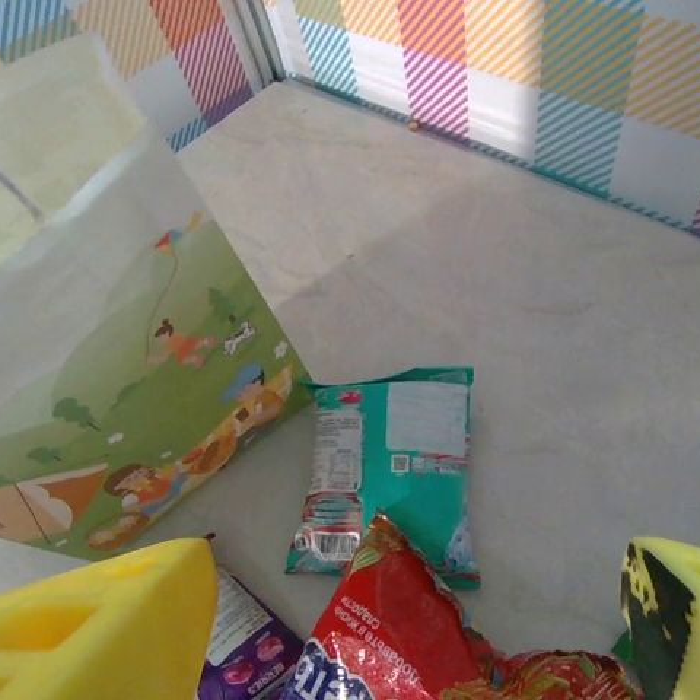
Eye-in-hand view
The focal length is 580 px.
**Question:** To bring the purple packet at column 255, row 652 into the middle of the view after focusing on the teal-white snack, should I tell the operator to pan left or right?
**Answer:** Left

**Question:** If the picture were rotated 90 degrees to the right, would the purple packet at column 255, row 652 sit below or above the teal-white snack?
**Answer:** Above

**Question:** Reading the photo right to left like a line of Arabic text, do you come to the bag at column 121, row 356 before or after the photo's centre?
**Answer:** After

